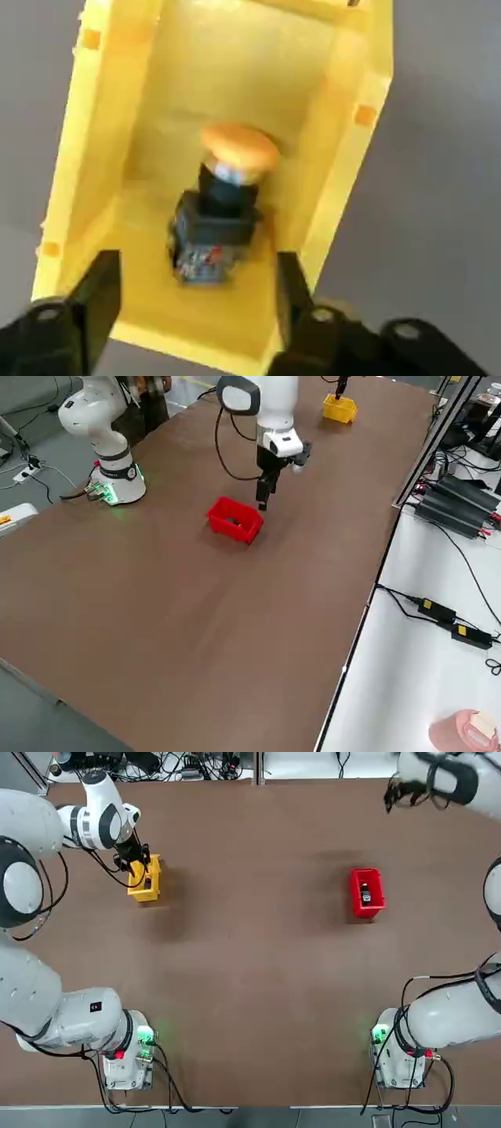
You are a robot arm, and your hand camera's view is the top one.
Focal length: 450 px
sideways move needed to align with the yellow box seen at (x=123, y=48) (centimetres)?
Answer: left by 3.4
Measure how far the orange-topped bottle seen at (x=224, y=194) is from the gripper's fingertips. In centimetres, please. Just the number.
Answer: 6.9
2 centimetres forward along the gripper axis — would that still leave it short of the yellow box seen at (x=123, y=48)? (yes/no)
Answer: Yes
